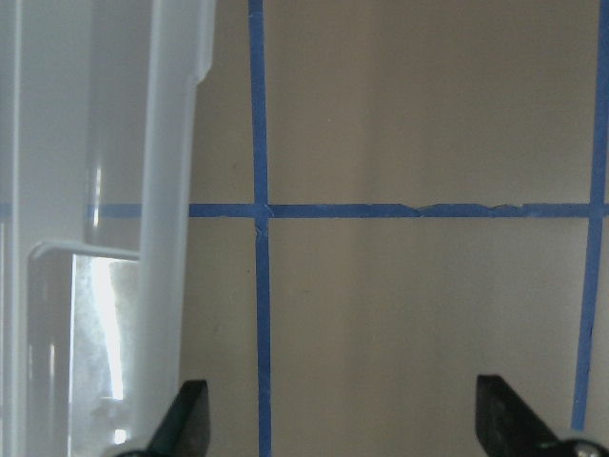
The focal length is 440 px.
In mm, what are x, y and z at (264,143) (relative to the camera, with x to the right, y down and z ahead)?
(-30, -62, 314)

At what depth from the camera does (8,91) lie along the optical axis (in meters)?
0.32

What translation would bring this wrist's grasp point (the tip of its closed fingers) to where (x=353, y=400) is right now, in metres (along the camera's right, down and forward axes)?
(0.024, 0.073, 0.179)

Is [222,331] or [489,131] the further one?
[222,331]

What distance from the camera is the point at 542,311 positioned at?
32.1cm

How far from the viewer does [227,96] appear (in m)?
0.31

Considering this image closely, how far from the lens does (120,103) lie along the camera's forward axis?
0.32m

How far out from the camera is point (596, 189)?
30.8 centimetres

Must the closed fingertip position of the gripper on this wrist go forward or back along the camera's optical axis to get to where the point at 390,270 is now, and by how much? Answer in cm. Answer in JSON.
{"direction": "forward", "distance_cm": 16.2}

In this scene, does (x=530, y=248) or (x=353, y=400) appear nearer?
(x=530, y=248)

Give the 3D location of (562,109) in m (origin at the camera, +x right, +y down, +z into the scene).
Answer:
(0.176, -0.082, 0.301)

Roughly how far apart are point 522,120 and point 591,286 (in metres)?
0.13

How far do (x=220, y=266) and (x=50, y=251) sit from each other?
0.426ft

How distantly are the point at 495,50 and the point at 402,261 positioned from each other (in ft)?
0.52

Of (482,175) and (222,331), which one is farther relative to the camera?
(222,331)

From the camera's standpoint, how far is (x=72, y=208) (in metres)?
0.33

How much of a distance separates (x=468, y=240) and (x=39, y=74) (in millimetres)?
329

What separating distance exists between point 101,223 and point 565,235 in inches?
13.27

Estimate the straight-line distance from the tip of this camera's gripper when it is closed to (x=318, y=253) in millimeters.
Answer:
168

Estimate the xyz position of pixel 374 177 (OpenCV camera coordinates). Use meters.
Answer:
(0.049, -0.037, 0.314)

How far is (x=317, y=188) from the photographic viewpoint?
0.32m

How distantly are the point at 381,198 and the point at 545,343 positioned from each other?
16.2 cm

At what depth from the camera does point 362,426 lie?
34.2cm

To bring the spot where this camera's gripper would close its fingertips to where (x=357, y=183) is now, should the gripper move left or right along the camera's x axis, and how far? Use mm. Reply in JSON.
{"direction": "right", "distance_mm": 25}

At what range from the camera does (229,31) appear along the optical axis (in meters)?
0.30
